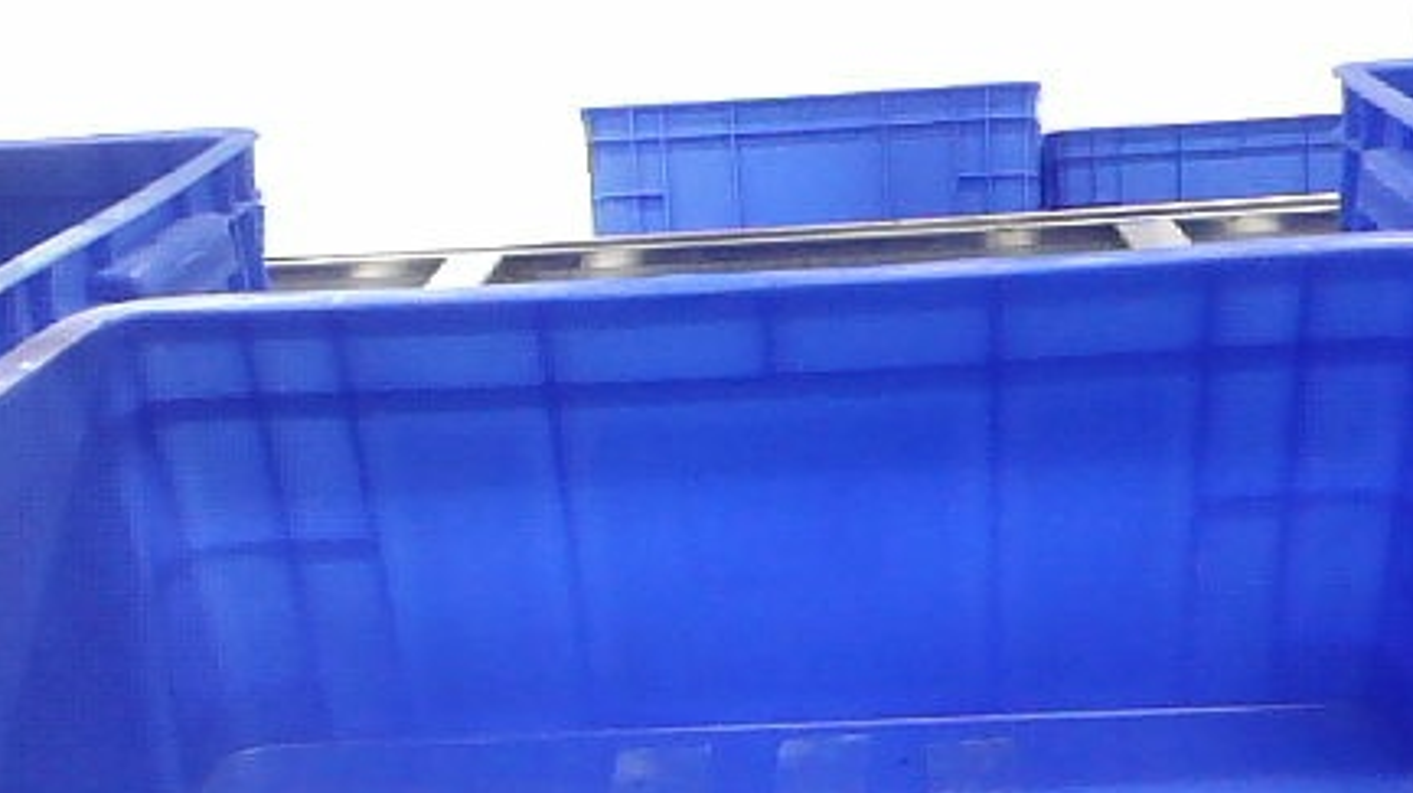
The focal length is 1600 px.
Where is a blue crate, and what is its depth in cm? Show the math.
Pixel: (895, 151)
Endpoints: (591, 173), (1038, 146)
Span in pixels = sqrt((1038 - 591)**2 + (173 - 146)**2) = 448 px
Actual span ~ 41.6 cm
Distance from the camera = focal length * actual span / span in pixels = 1600 * 41.6 / 448 = 148.6 cm
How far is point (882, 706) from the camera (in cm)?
54.7
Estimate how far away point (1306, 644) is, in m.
0.533
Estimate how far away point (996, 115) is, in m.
1.489
